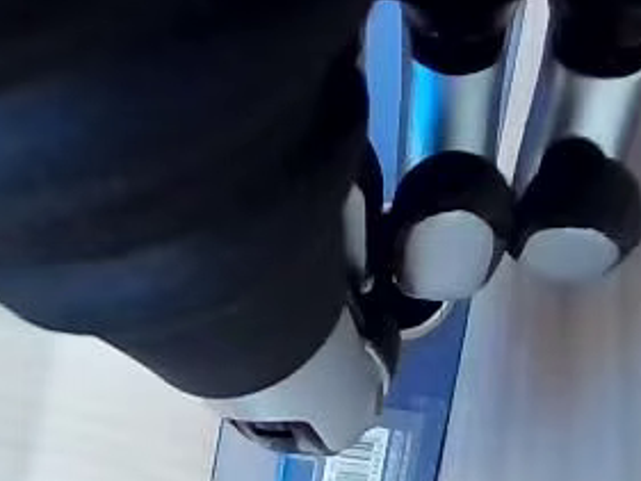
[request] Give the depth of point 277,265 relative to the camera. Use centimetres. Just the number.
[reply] 6.6
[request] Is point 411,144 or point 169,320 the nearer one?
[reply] point 169,320
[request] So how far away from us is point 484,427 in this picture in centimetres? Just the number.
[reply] 14.6
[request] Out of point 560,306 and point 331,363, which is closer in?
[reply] point 331,363
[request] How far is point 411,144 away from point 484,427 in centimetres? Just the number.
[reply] 6.3
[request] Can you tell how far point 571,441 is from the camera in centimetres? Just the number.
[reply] 12.2
